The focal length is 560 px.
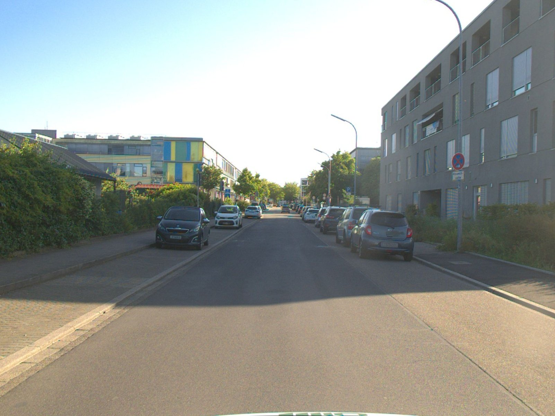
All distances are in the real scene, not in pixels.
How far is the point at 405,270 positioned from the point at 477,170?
29255 millimetres

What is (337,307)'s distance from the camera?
28.5 feet

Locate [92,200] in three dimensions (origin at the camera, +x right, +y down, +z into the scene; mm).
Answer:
(-6411, -255, 19611)

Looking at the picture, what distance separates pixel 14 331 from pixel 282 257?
10.6 metres

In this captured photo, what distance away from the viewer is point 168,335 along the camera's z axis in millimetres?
6714

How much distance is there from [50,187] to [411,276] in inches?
383

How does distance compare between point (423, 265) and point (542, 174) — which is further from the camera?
point (542, 174)

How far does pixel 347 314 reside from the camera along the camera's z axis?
26.7 ft

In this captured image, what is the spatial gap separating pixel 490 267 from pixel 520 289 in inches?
151

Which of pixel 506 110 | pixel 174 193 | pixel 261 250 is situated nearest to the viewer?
pixel 261 250

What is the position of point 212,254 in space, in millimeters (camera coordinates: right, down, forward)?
(-2105, 1434, 18336)

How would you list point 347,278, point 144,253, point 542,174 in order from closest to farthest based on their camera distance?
point 347,278, point 144,253, point 542,174

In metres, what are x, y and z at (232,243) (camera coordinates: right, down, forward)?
(-1.89, 1.43, 23.70)

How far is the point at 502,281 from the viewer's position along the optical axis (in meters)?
12.4

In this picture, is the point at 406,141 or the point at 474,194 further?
the point at 406,141

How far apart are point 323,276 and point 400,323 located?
4.86m

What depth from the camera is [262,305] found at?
881cm

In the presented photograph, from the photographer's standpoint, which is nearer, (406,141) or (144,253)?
(144,253)

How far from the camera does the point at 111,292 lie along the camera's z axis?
9753 millimetres

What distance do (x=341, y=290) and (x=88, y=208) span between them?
36.6 ft

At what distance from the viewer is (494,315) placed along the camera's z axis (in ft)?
27.6

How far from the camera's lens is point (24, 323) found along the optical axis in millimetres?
7165

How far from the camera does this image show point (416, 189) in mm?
59415
